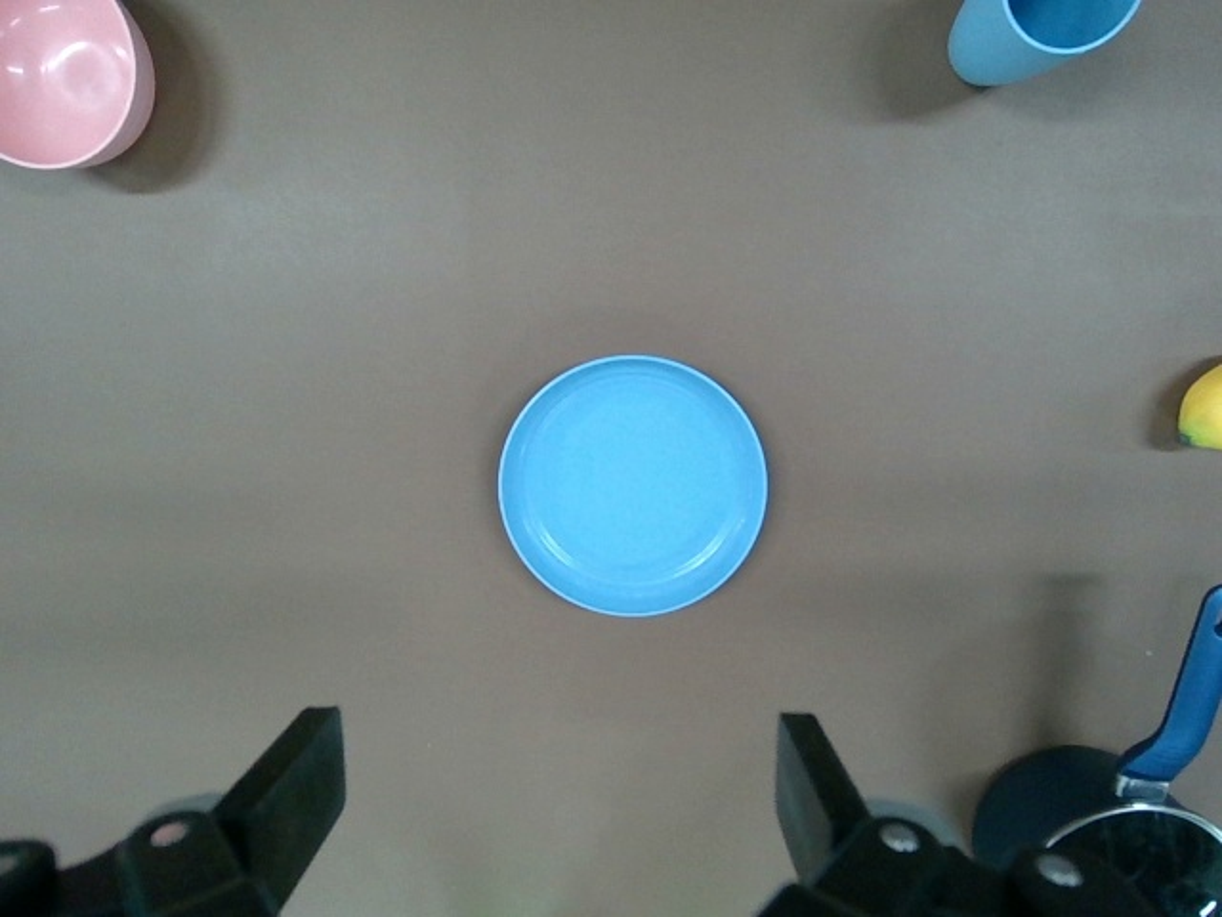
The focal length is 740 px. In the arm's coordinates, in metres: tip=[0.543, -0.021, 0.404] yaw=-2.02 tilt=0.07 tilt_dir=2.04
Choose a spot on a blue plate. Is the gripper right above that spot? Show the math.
Blue plate: pixel (634, 472)
Spot straight below the gripper: (618, 450)
Error right in the picture ~ 0.013 m
Error up in the picture ~ -0.017 m
Picture right, in the arm's axes = (cos(yaw), sin(yaw)) = (cos(-2.02), sin(-2.02)) = (-0.434, -0.901)
Picture up, in the arm's axes = (-sin(yaw), cos(yaw)) = (0.901, -0.434)
Move = error right * picture right + error up * picture up = 0.013 * (-0.434, -0.901) + (-0.017) * (0.901, -0.434) = (-0.021, -0.004) m
New position = tip + move = (0.543, -0.021) + (-0.021, -0.004) = (0.522, -0.025) m
Length of the move = sqrt((-0.021)**2 + (-0.004)**2) = 0.021 m
Lined up (within 0.02 m)? 0.021 >= 0.02, so no
